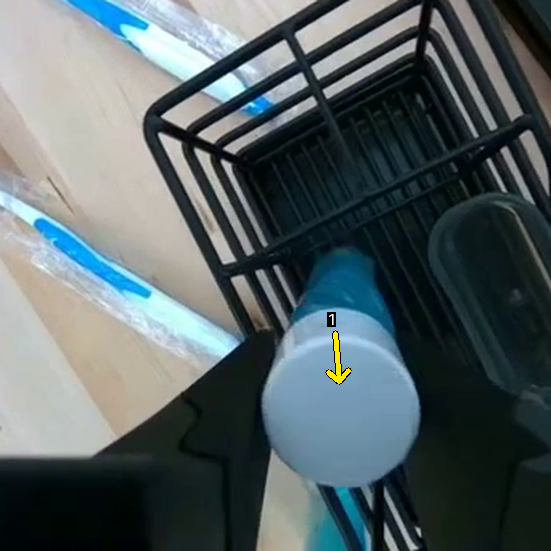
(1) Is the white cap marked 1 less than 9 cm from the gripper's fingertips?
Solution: yes
